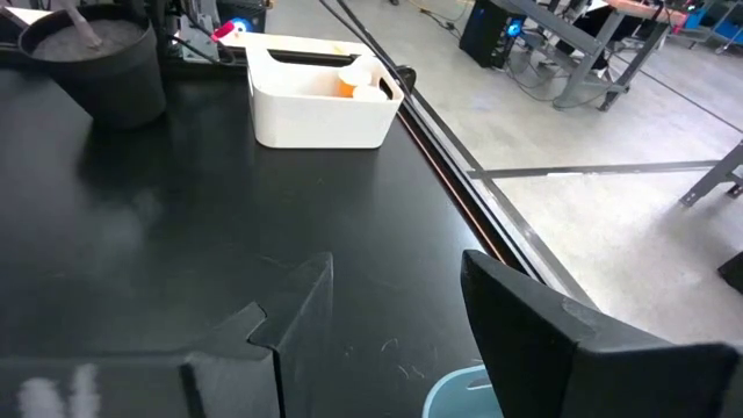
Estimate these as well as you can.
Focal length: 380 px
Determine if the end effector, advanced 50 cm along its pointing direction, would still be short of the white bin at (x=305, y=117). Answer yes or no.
no
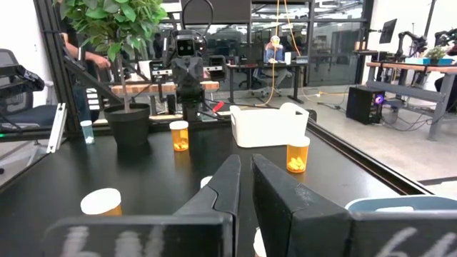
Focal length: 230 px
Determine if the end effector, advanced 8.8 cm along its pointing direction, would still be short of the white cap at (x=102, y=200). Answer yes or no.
yes
